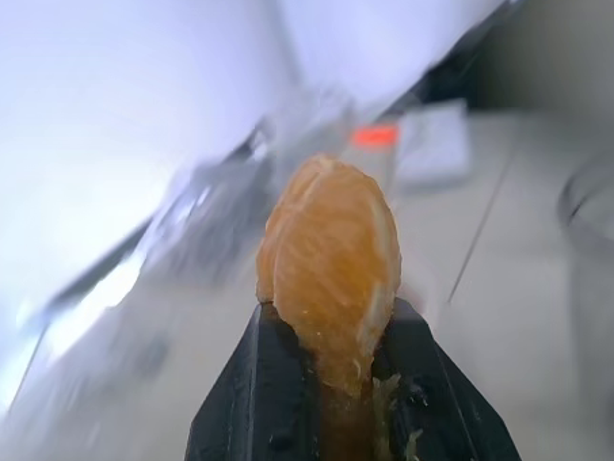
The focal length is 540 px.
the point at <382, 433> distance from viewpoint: 6.7 centimeters
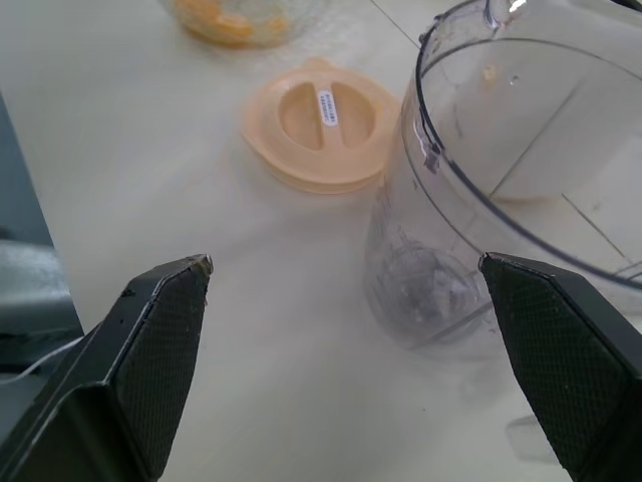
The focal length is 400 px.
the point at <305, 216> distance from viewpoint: 28.5 centimeters
